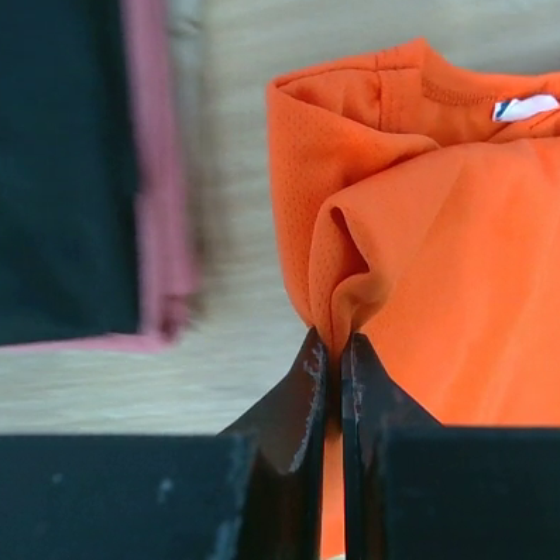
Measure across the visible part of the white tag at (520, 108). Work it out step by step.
True size ~ 3.0 cm
Edges: (493, 114), (558, 102)
Size in pixels = sqrt((558 - 493)**2 + (114 - 102)**2) = 66 px
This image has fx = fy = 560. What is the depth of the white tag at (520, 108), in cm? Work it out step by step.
Depth = focal length * true size / size in pixels = 560 * 3.0 / 66 = 25.5 cm
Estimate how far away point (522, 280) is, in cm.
24.0
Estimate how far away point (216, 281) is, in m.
0.327
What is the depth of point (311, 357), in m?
0.120
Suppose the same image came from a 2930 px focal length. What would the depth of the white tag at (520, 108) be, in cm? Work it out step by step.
Depth = focal length * true size / size in pixels = 2930 * 3.0 / 66 = 133.2 cm
